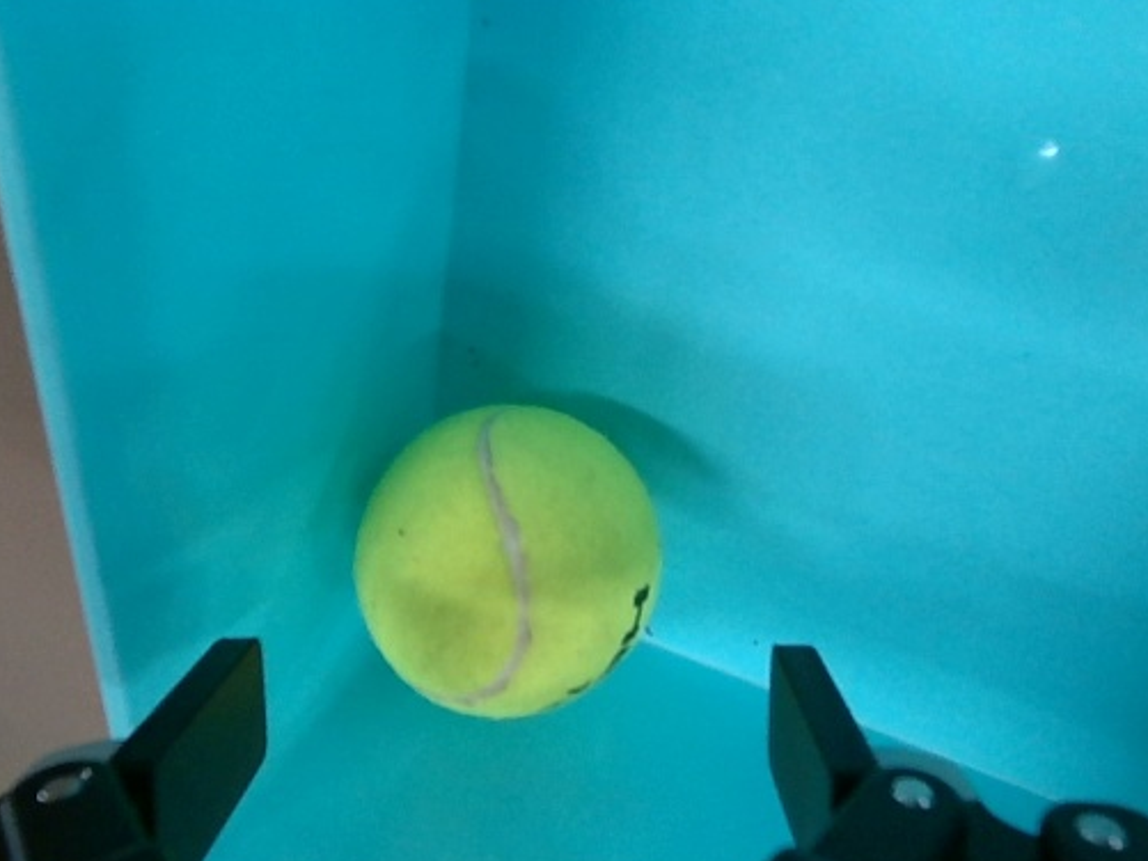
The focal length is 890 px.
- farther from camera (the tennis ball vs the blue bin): The tennis ball.
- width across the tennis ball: 6 cm.
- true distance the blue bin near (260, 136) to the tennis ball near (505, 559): 9 cm.
